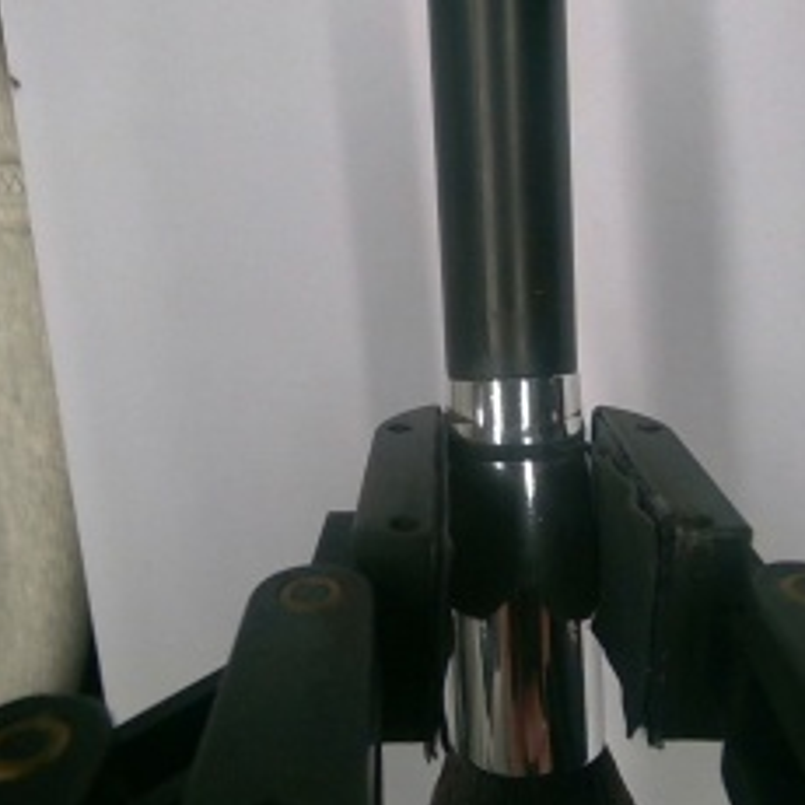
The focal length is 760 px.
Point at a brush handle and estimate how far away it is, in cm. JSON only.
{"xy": [498, 54], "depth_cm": 7.9}
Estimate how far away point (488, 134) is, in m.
0.079
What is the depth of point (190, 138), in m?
0.185
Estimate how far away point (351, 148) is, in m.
0.177
